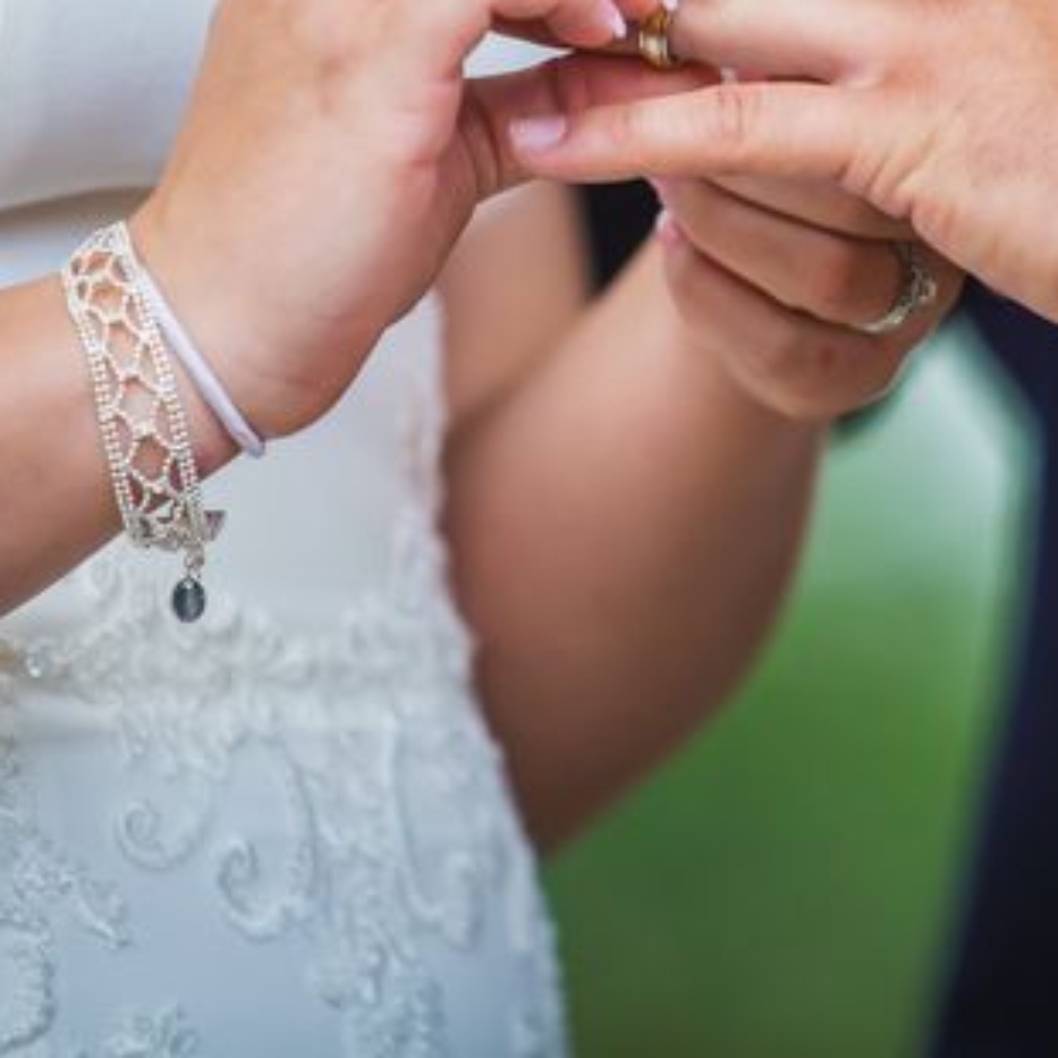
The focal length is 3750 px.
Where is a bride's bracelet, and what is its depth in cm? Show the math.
Position in the image: (141, 409)
Opposite edges: (93, 236), (195, 620)
Size in pixels = √((195 − 93)² + (620 − 236)²) = 397 px
True size ≈ 8.8 cm
Distance = focal length × true size ÷ size in pixels = 3750 × 8.8 ÷ 397 = 83.1 cm
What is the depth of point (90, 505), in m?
0.833
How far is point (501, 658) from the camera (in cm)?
106.5
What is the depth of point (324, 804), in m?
0.939
